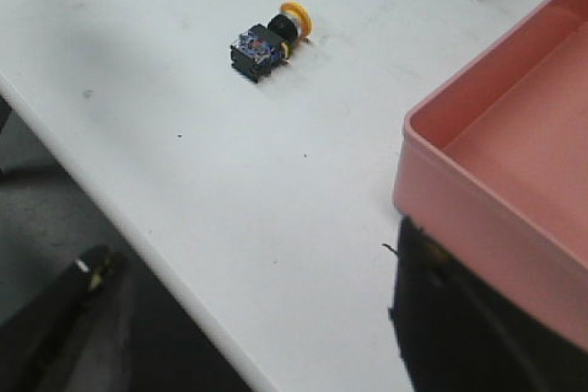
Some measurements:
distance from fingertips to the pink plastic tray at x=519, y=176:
42.0 centimetres
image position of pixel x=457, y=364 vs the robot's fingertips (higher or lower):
lower
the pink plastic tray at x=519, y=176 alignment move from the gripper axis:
20.9 centimetres to the right, then 13.9 centimetres down
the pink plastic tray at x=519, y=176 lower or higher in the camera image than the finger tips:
higher
